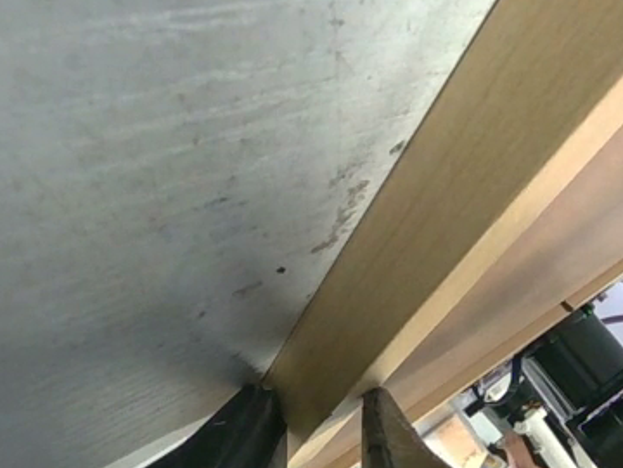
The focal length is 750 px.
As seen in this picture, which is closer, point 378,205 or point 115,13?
point 115,13

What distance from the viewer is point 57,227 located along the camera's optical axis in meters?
0.062

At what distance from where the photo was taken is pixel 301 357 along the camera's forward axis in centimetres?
13.4

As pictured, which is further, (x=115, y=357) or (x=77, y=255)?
(x=115, y=357)

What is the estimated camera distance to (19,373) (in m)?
0.079

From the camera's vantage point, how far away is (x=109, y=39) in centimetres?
4.9

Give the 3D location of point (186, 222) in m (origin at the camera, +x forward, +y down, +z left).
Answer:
(0.075, -0.001, 0.012)

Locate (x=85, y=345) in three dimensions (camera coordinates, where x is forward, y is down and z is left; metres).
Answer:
(0.084, 0.013, 0.025)

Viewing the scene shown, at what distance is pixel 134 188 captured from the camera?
65 mm

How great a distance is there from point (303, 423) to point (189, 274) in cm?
6.7

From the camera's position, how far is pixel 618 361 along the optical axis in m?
0.551

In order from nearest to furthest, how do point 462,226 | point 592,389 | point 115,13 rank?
1. point 115,13
2. point 462,226
3. point 592,389

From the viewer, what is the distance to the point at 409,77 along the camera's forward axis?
0.081m

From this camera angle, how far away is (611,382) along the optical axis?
0.543 m

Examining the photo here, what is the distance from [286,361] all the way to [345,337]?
0.80 inches

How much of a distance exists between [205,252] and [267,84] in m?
0.025

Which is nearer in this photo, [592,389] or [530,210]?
[530,210]

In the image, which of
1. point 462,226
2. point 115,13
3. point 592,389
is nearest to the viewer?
point 115,13

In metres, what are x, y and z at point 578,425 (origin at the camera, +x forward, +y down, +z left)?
(0.539, 0.142, -0.200)

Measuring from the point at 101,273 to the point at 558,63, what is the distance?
0.167 feet

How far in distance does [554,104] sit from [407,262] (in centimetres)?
3.3

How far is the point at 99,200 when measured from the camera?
0.206 ft
